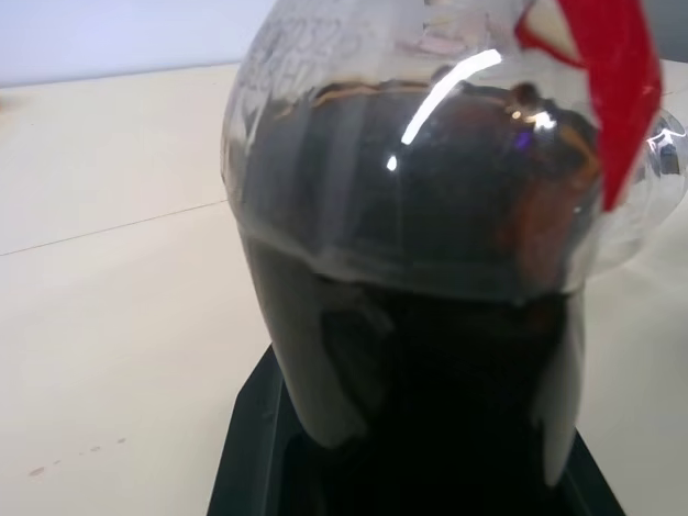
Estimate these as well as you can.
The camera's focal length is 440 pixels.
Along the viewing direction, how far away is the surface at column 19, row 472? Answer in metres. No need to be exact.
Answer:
0.12m
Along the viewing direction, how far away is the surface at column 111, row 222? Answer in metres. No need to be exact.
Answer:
0.24m
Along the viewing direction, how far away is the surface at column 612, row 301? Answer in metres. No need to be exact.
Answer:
0.19m
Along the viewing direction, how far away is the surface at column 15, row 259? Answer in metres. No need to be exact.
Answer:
0.21m
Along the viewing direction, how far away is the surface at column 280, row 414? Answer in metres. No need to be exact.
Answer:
0.06m
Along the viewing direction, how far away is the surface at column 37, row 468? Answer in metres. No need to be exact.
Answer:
0.12m
